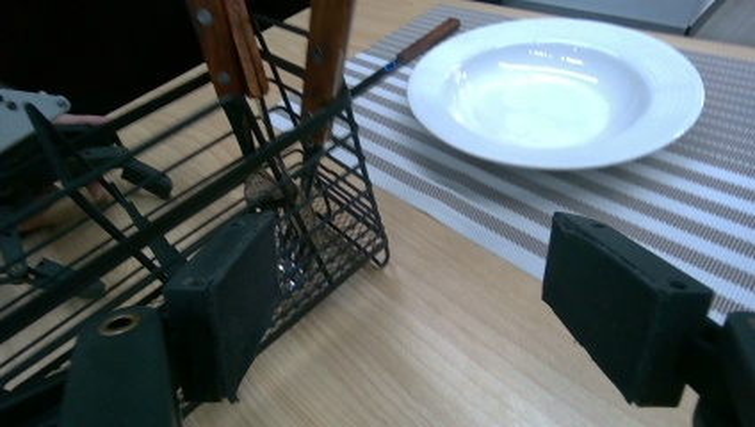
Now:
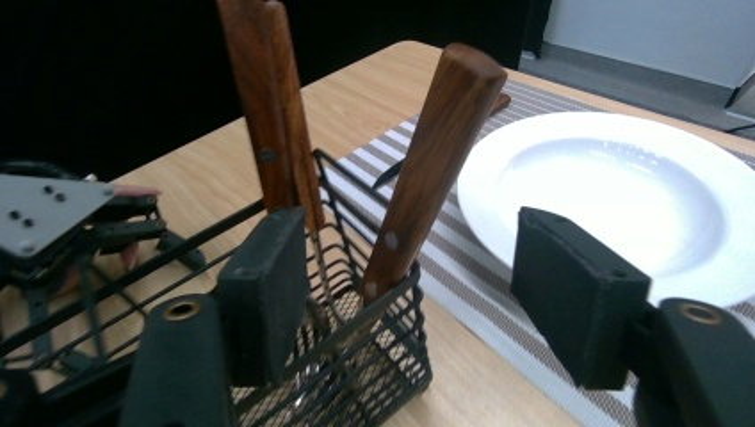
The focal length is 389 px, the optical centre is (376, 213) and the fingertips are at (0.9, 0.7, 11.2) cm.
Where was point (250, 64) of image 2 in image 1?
out of view
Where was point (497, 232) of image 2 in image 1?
[450, 127]
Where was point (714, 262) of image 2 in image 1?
[639, 124]
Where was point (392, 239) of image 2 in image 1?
[317, 52]
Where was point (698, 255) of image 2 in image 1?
[627, 123]
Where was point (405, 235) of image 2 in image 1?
[328, 44]
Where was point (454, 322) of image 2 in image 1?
[410, 209]
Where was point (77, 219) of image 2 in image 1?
[29, 129]
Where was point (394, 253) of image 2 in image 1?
[321, 65]
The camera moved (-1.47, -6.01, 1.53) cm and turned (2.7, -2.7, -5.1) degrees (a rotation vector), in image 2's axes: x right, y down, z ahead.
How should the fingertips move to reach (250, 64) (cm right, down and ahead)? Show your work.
In image 1: out of view, so can't triangulate
Depth by eye ≈ 14.7 cm
Right of the camera = (x - centre x) · depth / focal length = (250 - 376) · 14.7 / 389 = -4.8 cm
Down from the camera = (y - centre y) · depth / focal length = (64 - 213) · 14.7 / 389 = -5.6 cm
Offset = (right, down, depth) - fingertips = (-4.8, -5.6, 14.7) - (0.9, 0.7, 11.2) = (-5.7, -6.3, 3.5) cm
Would the fingertips close on that exact spot? no
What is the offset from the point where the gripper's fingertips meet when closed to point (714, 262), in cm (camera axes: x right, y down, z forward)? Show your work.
In image 1: (639, 124)
Lens distortion: small
Corrected for the turn = (639, 124) rotated by (-2.7, 2.7, 5.1) degrees = (671, 165)
Disparity in y = 165 - 262 = -97 px
Pixels from centre = 165 - 213 = -48 px
Depth = (focal length · move down - pixels from centre · move ahead) / disparity = (389 · (-6.01) - (-48) · 1.53) / (-97) = (-2337.89 - (-73.44)) / (-97) = -2264.45 / (-97) = 23.3 cm
Right of the camera ≈ 20.5 cm
Down from the camera ≈ 3.0 cm
Offset = (right, down, depth) - fingertips = (20.5, 3.0, 23.3) - (0.9, 0.7, 11.2) = (19.6, 2.3, 12.1) cm
Would the fingertips close on that exact spot? no
